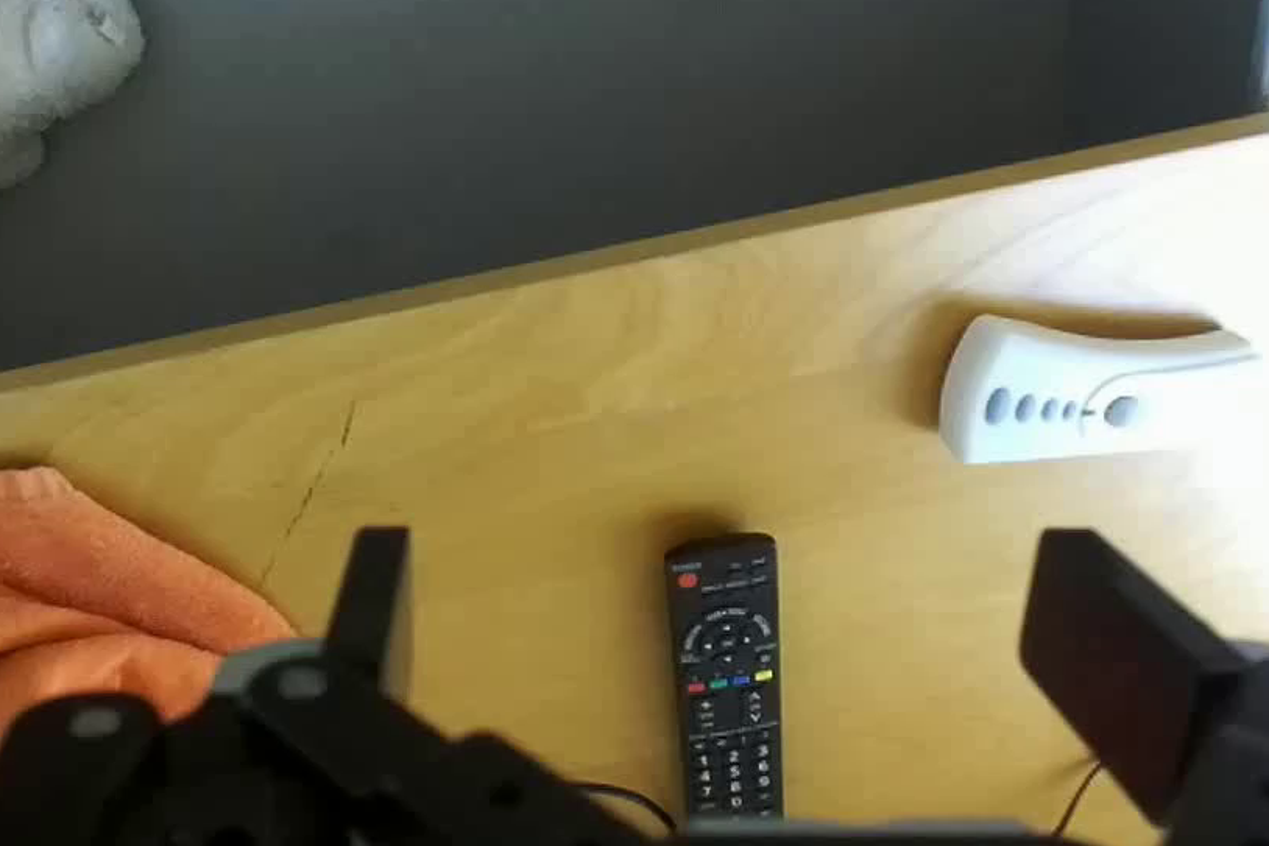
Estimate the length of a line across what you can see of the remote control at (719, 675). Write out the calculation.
Physical size ≈ 4.7 cm
Edges: (676, 677), (776, 674)
Size in the image = √((776 − 676)² + (677 − 674)²) = 100 px
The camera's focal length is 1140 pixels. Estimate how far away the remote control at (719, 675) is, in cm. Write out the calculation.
Distance = focal length × physical size / size in the image = 1140 × 4.7 / 100 = 53.6 cm
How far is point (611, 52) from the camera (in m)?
0.639
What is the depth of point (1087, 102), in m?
0.642
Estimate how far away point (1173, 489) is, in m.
0.530
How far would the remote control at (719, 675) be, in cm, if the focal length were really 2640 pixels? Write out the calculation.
Distance = focal length × physical size / size in the image = 2640 × 4.7 / 100 = 124.1 cm
